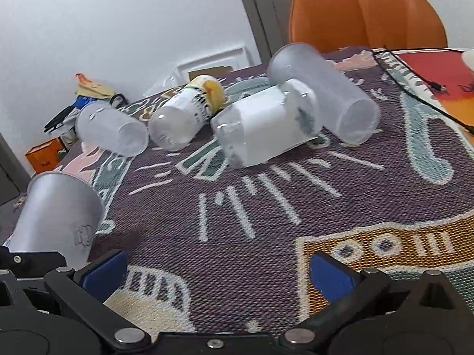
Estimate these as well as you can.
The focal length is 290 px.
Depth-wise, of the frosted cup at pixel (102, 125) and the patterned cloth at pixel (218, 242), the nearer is the patterned cloth.
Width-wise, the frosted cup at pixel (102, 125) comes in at 6.3 cm.
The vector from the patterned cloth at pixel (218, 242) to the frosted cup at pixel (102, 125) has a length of 29.2 cm.
